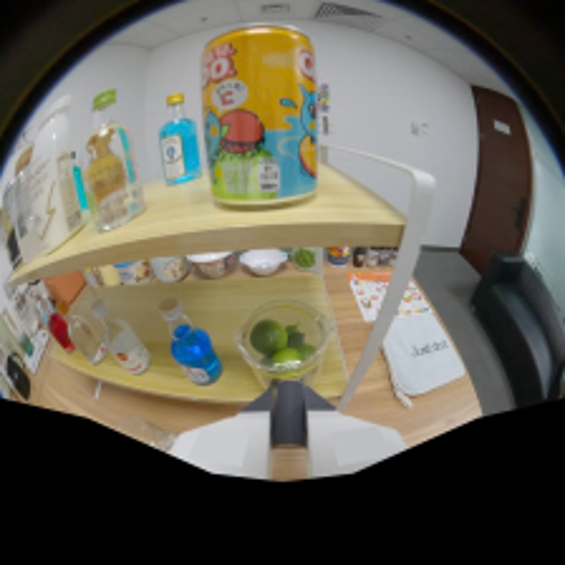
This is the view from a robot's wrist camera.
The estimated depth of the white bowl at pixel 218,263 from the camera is 21.4 inches.
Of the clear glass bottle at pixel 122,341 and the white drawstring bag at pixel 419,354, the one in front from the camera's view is the clear glass bottle.
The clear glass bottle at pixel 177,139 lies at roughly 5.8 inches from the camera.
